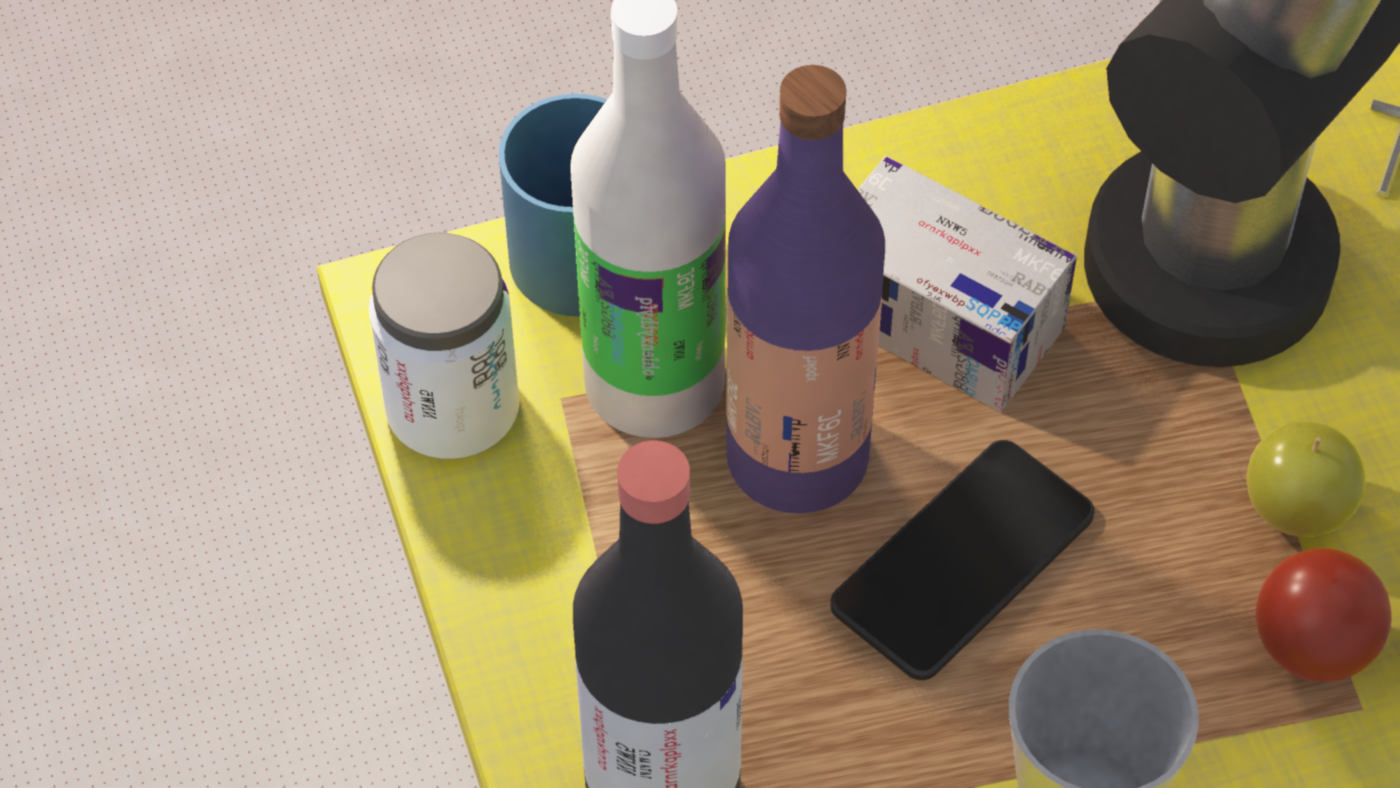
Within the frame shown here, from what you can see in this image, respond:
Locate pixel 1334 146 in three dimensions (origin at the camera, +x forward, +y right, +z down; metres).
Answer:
(1.741, 0.361, -0.141)

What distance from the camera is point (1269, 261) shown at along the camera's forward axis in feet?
5.37

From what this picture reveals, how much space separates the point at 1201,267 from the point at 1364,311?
0.11 metres

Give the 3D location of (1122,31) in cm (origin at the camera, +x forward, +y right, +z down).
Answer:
(280.9, 38.7, -33.2)

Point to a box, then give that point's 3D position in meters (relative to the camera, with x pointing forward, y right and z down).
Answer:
(965, 286), at (1.605, 0.139, -0.056)

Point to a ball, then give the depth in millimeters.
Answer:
[1323, 615], 1500 millimeters

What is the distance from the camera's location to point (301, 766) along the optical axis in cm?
239.4

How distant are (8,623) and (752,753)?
1.10m

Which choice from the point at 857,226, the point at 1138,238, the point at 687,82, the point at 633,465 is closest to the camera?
the point at 633,465

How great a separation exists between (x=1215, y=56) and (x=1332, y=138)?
295 mm

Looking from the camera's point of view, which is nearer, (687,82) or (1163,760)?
(1163,760)

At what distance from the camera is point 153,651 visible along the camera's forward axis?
245.2cm

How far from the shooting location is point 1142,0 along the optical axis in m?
2.83

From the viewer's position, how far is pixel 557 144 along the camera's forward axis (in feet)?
5.48

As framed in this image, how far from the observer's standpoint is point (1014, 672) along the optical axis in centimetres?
155.3

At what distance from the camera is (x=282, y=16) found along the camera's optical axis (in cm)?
282.3

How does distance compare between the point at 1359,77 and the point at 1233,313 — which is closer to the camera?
the point at 1359,77

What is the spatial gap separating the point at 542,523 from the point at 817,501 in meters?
0.14

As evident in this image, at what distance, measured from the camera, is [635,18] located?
1401mm
